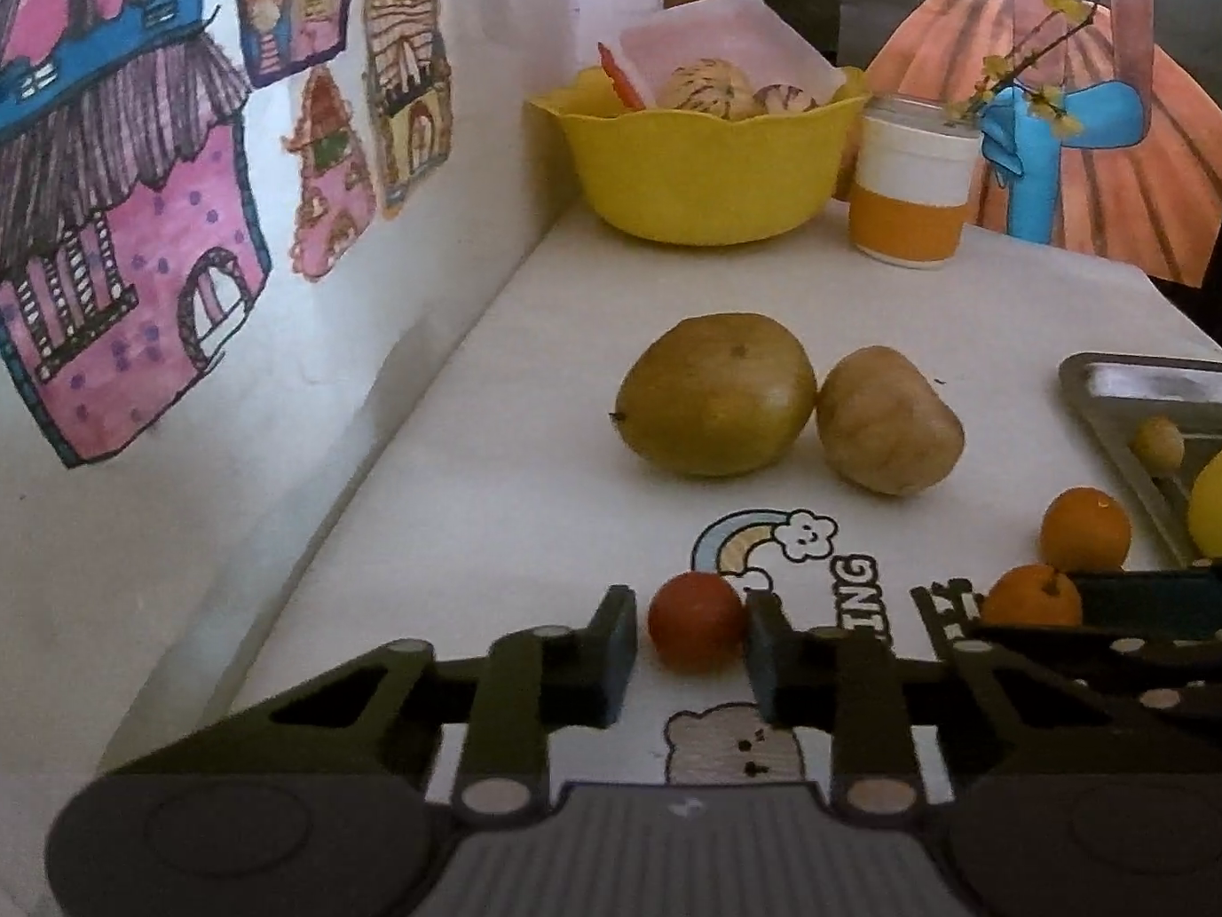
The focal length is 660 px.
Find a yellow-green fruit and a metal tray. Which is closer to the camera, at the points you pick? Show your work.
Yellow-green fruit: pixel (720, 396), depth ≈ 19.6 cm
Metal tray: pixel (1213, 400), depth ≈ 28.3 cm
Depths: 19.6 < 28.3
Closer: yellow-green fruit
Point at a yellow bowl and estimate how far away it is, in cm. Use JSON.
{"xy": [666, 176], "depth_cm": 34.5}
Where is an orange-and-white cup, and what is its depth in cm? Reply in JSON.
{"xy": [917, 163], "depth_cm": 36.4}
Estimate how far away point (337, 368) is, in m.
0.173
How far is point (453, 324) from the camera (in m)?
0.291
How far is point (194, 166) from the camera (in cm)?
10.2
